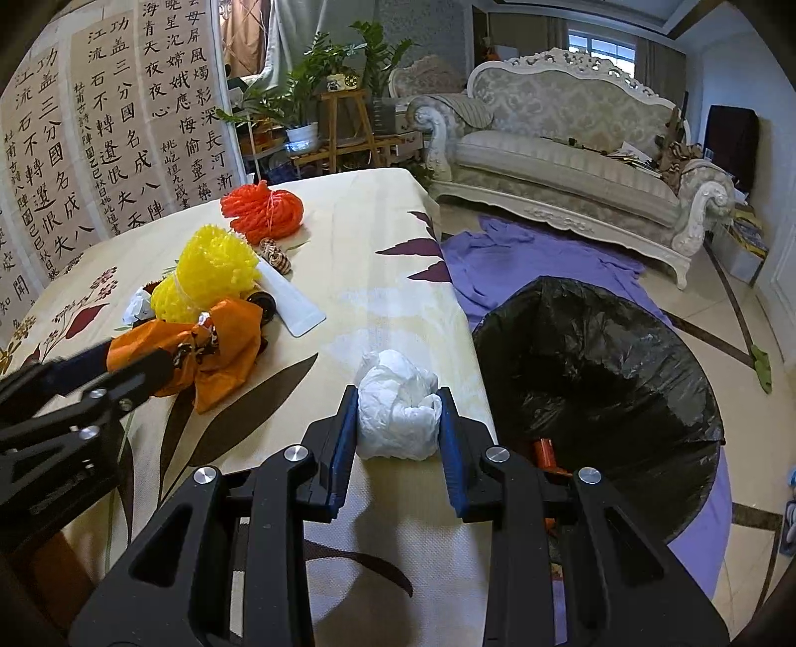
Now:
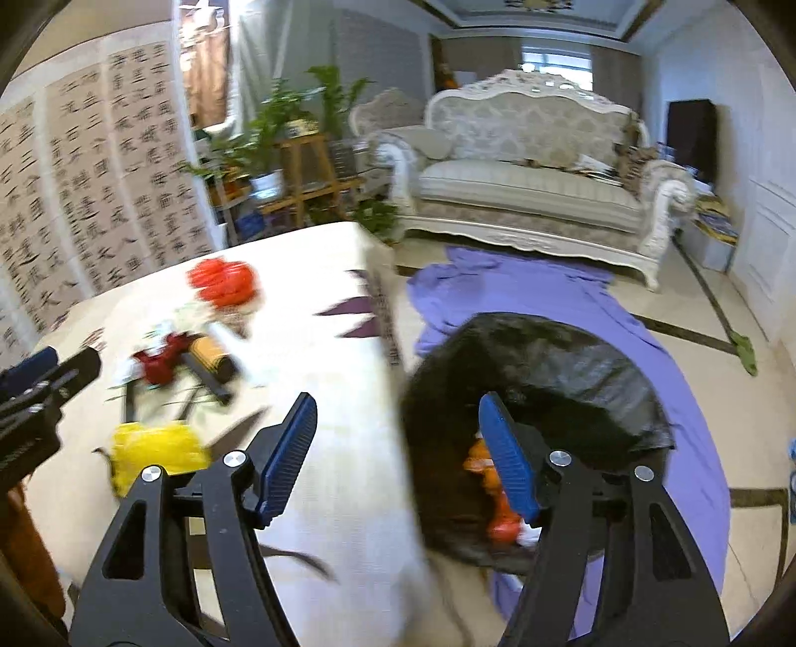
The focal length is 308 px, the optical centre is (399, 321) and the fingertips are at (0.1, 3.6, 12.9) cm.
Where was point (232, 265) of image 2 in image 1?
[275, 193]
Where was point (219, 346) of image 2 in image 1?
[257, 279]
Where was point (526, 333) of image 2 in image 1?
[588, 304]
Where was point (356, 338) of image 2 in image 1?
[427, 281]
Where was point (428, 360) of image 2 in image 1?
[491, 320]
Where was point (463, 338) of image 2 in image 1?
[526, 300]
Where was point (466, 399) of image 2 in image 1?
[516, 369]
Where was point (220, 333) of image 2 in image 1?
[259, 265]
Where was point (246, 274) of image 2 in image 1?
[290, 205]
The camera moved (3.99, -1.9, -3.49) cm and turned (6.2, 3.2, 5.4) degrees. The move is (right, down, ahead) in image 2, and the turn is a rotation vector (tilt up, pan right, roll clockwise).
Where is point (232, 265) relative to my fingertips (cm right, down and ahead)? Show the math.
Same point in image 1: (275, 193)
Lens distortion: too large to triangulate
Depth by eye ≈ 29.3 cm
Right of the camera ≈ -18.0 cm
Down from the camera ≈ -6.0 cm
From the fingertips = (right, down, depth) − fingertips = (-18.0, -6.0, 29.3) − (0.1, 3.6, 12.9) = (-18.1, -9.6, 16.4) cm
Between the fingers? no
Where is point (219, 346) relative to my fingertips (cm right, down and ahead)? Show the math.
Same point in image 1: (257, 279)
Lens distortion: too large to triangulate
Depth by eye ≈ 22.5 cm
Right of the camera ≈ -15.0 cm
Down from the camera ≈ 2.1 cm
From the fingertips = (right, down, depth) − fingertips = (-15.0, 2.1, 22.5) − (0.1, 3.6, 12.9) = (-15.1, -1.5, 9.6) cm
Between the fingers? no
